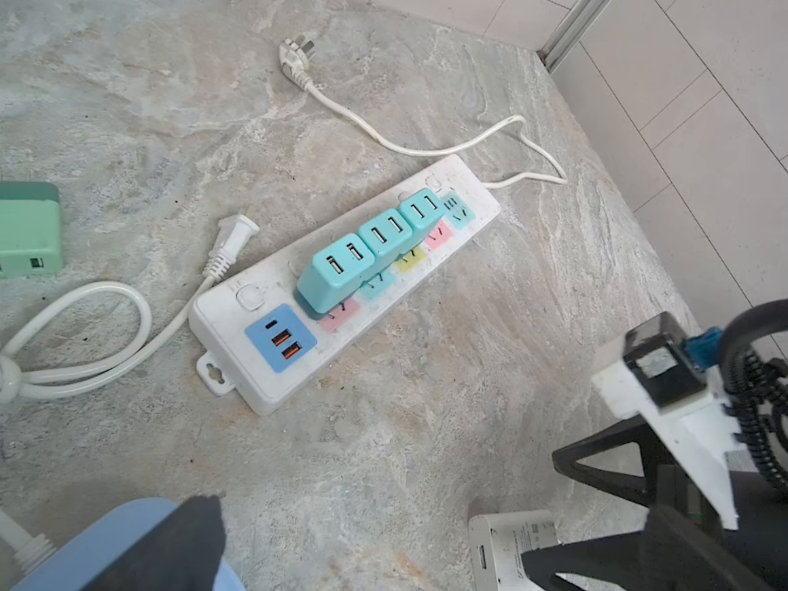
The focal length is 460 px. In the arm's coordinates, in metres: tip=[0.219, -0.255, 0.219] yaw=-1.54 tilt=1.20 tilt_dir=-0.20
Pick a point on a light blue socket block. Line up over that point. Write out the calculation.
Light blue socket block: at (339, 267)
Spot straight below the gripper: (236, 587)
Gap right in the picture ~ 0.010 m
Gap up in the picture ~ 0.149 m
Picture right, in the arm's axes = (cos(yaw), sin(yaw)) = (cos(-1.54), sin(-1.54)) = (0.031, -1.000)
Picture up, in the arm's axes = (-sin(yaw), cos(yaw)) = (1.000, 0.031)
Move = gap right * picture right + gap up * picture up = 0.010 * (0.031, -1.000) + 0.149 * (1.000, 0.031) = (0.149, -0.005) m
Target = tip + move = (0.219, -0.255) + (0.149, -0.005) = (0.368, -0.260) m
Distance to move = sqrt(0.149**2 + (-0.005)**2) = 0.149 m
Already lined up (within 0.02 m)? 0.149 >= 0.02, so no
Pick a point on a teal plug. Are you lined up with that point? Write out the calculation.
Teal plug: at (421, 210)
Spot straight below the gripper: (236, 587)
Gap right in the picture ~ 0.064 m
Gap up in the picture ~ 0.215 m
Picture right, in the arm's axes = (cos(yaw), sin(yaw)) = (cos(-1.54), sin(-1.54)) = (0.031, -1.000)
Picture up, in the arm's axes = (-sin(yaw), cos(yaw)) = (1.000, 0.031)
Move = gap right * picture right + gap up * picture up = 0.064 * (0.031, -1.000) + 0.215 * (1.000, 0.031) = (0.217, -0.057) m
Target = tip + move = (0.219, -0.255) + (0.217, -0.057) = (0.436, -0.312) m
Distance to move = sqrt(0.217**2 + (-0.057)**2) = 0.224 m
Lined up (within 0.02 m)? 0.224 >= 0.02, so no
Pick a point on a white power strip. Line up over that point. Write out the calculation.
White power strip: at (258, 290)
Spot straight below the gripper: (236, 587)
Gap right in the picture ~ -0.030 m (measured in the arm's xy plane; from this camera angle, the point appears right of the landing spot)
Gap up in the picture ~ 0.145 m
Picture right, in the arm's axes = (cos(yaw), sin(yaw)) = (cos(-1.54), sin(-1.54)) = (0.031, -1.000)
Picture up, in the arm's axes = (-sin(yaw), cos(yaw)) = (1.000, 0.031)
Move = gap right * picture right + gap up * picture up = -0.030 * (0.031, -1.000) + 0.145 * (1.000, 0.031) = (0.144, 0.034) m
Target = tip + move = (0.219, -0.255) + (0.144, 0.034) = (0.363, -0.221) m
Distance to move = sqrt(0.144**2 + 0.034**2) = 0.148 m
Already lined up (within 0.02 m)? 0.148 >= 0.02, so no
